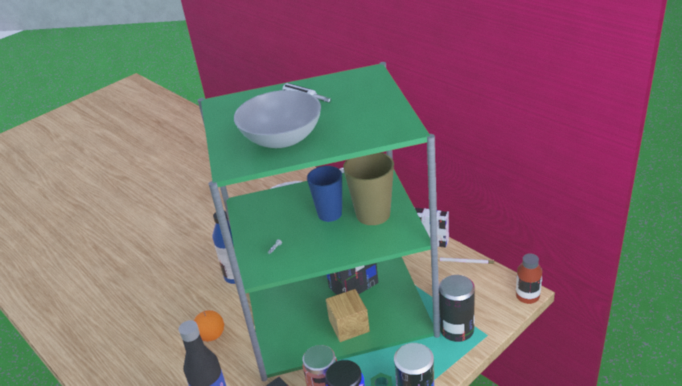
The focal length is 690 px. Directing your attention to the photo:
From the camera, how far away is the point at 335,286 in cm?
143.3

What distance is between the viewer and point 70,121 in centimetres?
221.3

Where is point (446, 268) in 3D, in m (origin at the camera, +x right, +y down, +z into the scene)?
(0.228, 0.162, 1.497)

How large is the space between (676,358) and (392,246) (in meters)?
1.44

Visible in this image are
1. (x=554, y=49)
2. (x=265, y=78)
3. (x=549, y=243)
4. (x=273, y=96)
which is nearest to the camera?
(x=273, y=96)

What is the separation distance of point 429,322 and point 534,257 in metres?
0.24

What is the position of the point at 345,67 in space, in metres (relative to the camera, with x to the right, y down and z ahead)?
(0.013, -0.354, 1.965)

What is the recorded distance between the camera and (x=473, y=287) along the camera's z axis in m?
1.27

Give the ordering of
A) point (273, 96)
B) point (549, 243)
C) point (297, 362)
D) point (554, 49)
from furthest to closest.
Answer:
point (549, 243)
point (554, 49)
point (297, 362)
point (273, 96)

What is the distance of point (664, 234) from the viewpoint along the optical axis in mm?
2650

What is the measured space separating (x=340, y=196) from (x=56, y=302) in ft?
2.38

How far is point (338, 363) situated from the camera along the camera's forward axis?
1173 millimetres

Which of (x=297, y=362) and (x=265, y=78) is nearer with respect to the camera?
(x=297, y=362)

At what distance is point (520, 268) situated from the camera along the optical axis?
53.63 inches

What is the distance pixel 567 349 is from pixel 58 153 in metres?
1.55

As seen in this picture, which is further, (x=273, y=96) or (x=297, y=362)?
(x=297, y=362)

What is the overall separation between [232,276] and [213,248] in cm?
14.5

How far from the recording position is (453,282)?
1.29 metres

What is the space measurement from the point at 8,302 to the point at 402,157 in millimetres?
1068

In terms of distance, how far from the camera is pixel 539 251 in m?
1.75

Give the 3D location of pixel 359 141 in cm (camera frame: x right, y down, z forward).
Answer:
(2.8, -8.1, 108.6)

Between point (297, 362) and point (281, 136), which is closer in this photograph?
point (281, 136)

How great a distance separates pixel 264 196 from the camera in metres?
1.38
